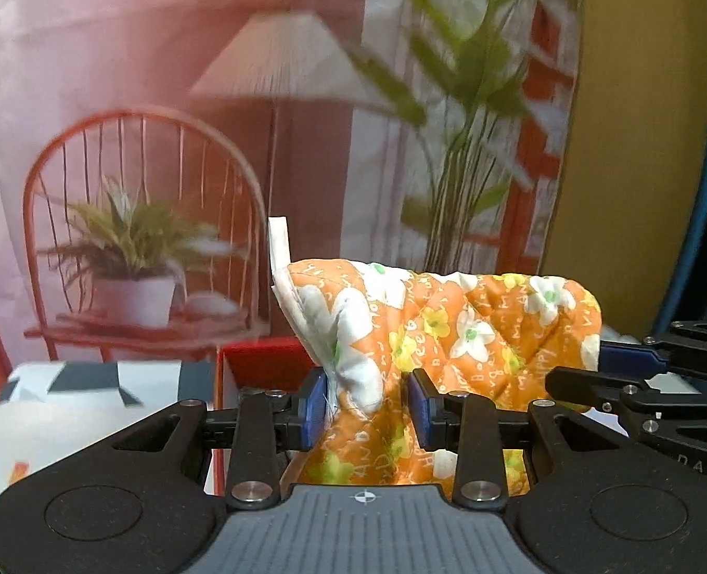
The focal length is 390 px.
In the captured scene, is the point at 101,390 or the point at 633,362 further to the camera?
the point at 101,390

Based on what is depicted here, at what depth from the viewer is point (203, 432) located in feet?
0.286

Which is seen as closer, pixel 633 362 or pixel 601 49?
pixel 633 362

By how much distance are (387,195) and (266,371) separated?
338 mm

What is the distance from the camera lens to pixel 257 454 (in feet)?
0.237

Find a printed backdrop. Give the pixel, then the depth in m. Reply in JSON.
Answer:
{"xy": [164, 63], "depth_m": 0.395}

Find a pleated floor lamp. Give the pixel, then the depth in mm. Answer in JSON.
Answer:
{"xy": [284, 57], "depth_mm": 431}

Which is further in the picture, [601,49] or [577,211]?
[577,211]

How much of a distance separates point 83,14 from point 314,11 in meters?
0.319

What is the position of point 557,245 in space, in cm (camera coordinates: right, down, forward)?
(37.2, -7.5, 64.4)

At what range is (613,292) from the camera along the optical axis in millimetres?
618

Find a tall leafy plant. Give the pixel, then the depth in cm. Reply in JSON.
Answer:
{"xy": [467, 105], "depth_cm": 50.8}

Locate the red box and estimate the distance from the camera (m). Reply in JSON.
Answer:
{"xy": [264, 362], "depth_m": 0.302}

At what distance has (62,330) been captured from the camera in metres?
0.522

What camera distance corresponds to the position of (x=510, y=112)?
0.523 m

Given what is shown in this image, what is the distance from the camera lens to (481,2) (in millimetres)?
434

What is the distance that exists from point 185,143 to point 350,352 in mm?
432

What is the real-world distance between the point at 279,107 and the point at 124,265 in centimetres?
31.4

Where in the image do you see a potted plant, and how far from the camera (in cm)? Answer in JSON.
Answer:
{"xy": [133, 266], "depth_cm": 50.8}

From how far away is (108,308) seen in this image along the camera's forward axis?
52.6 centimetres

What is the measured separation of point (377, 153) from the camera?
52.0cm

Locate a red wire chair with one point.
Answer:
(139, 224)

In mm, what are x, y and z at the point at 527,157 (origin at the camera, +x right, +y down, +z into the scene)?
(277, -208, 561)
